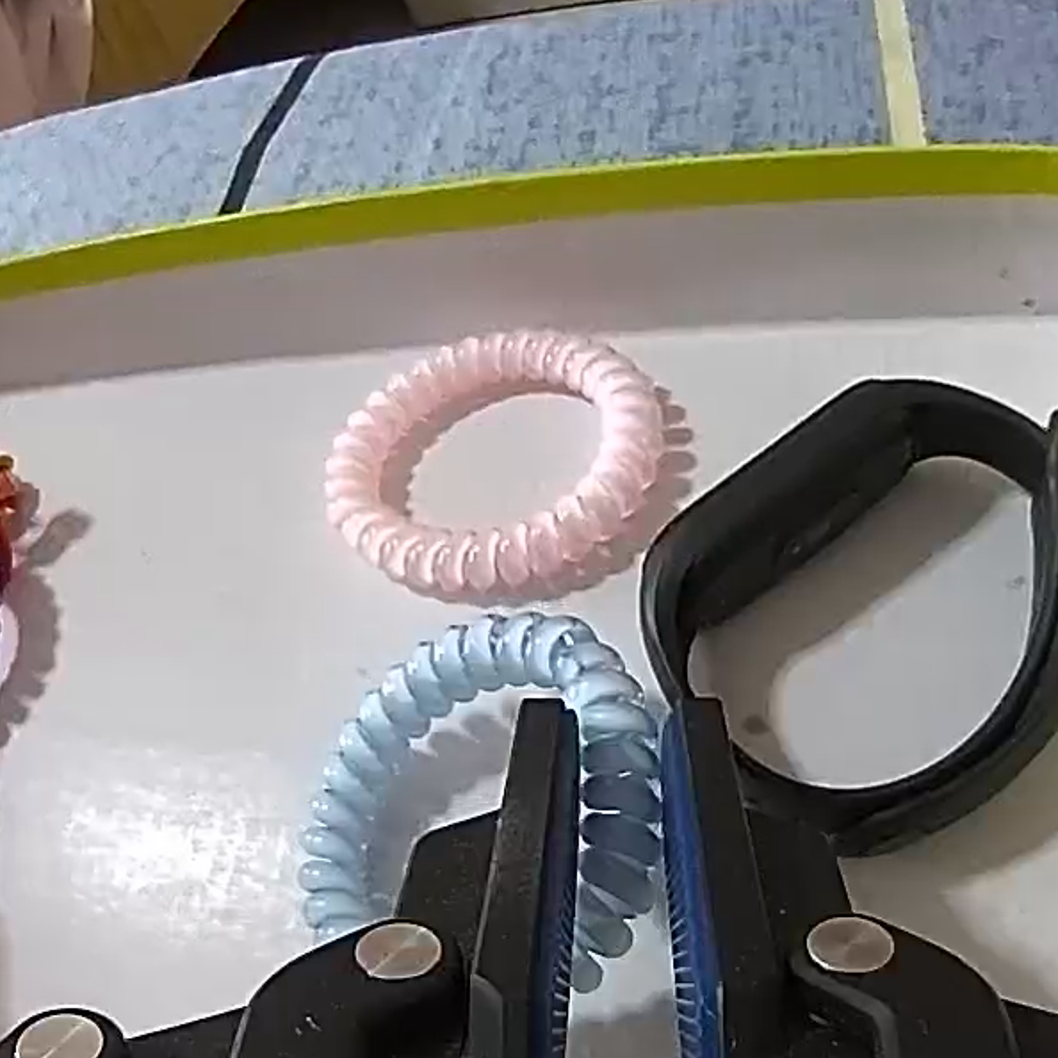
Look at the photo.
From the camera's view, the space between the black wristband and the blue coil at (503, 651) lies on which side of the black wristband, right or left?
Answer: Left.
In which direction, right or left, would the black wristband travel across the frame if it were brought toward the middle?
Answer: Left.
